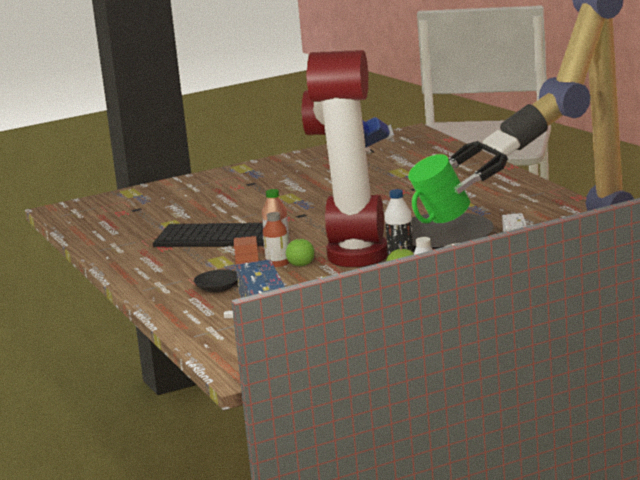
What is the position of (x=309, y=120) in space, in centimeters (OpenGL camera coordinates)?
(-2.5, 28.1, -397.9)

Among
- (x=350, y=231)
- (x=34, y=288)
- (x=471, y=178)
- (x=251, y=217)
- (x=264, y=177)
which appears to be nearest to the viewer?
(x=471, y=178)

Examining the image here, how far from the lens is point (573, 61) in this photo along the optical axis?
3465 millimetres

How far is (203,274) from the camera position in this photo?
148.14 inches

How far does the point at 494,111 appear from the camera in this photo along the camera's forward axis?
7518mm

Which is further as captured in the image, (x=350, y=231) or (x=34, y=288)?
(x=34, y=288)

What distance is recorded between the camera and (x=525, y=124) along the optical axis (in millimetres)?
3428

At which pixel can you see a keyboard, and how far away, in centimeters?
(208,234), 403.1 centimeters

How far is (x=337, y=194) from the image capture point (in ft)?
12.327

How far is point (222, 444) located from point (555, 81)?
5.433 feet

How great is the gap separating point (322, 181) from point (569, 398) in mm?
1240

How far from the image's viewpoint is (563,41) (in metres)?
7.092

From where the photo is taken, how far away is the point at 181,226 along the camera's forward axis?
13.463ft

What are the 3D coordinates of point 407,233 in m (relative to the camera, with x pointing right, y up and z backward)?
(0.194, 0.014, -3.745)

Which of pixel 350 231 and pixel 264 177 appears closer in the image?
pixel 350 231

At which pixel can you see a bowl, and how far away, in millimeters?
(216, 280), 3766 millimeters

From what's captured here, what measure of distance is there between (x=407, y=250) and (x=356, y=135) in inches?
10.77

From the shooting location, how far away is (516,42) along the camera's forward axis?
562.2 cm

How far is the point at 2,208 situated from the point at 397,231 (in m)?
3.408
